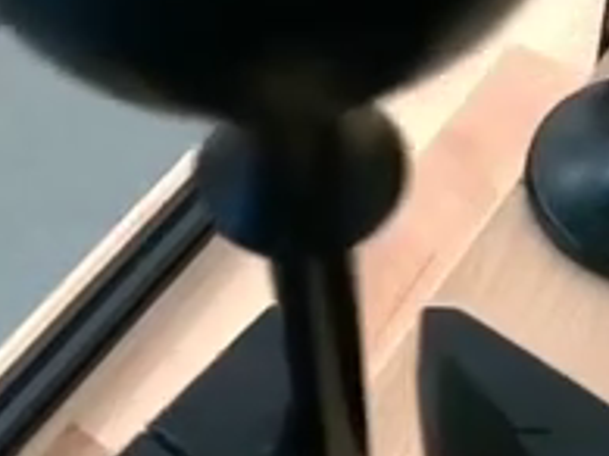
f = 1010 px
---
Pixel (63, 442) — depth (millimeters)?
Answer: 410 mm.
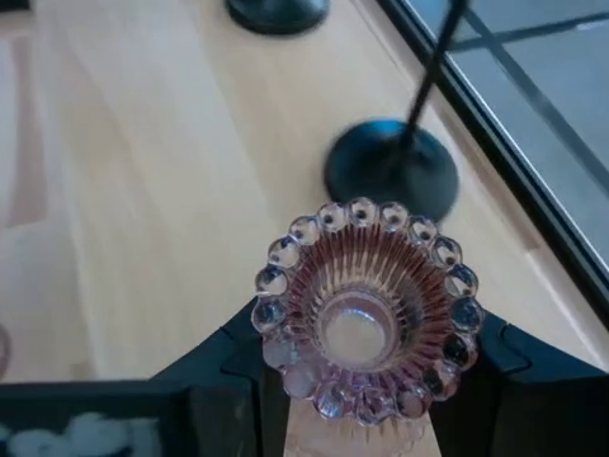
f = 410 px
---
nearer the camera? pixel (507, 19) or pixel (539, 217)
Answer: Pixel (539, 217).
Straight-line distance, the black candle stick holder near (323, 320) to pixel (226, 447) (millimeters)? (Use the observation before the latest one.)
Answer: 13 mm.
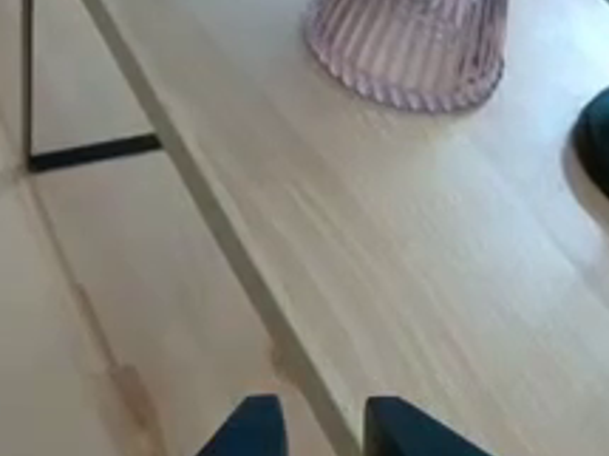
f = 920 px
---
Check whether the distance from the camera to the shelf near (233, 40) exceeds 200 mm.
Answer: Yes.
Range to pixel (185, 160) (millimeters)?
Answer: 267 mm.
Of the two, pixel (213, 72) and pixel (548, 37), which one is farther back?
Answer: Pixel (548, 37).
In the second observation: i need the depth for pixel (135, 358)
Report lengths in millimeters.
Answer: 166 mm.
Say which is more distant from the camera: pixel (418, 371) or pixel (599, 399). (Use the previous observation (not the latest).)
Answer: Pixel (418, 371).
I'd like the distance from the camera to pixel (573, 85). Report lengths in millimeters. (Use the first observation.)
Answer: 491 mm.
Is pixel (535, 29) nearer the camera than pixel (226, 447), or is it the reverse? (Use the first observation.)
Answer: Pixel (226, 447).
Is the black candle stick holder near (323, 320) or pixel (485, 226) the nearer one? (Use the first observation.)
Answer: The black candle stick holder near (323, 320).
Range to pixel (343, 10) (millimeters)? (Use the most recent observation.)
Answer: 301 mm.
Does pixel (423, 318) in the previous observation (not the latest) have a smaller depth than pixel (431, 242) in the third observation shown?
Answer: Yes.
